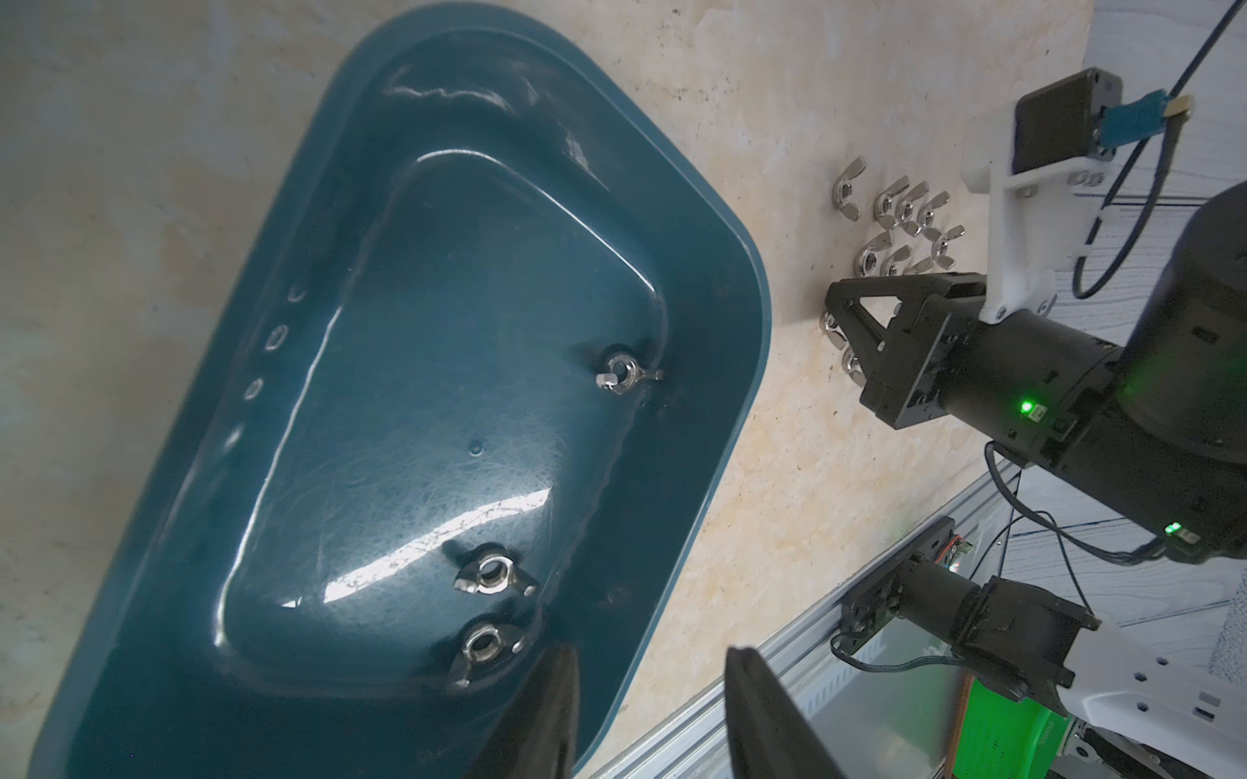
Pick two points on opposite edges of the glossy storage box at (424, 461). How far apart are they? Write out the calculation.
Actual size ≈ 16.5 cm
Edges: (204, 363), (676, 574)
Apparent size = √((676 − 204)² + (574 − 363)²) = 517 px
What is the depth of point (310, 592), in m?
0.171
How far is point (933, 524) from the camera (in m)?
0.498
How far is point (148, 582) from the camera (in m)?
0.103
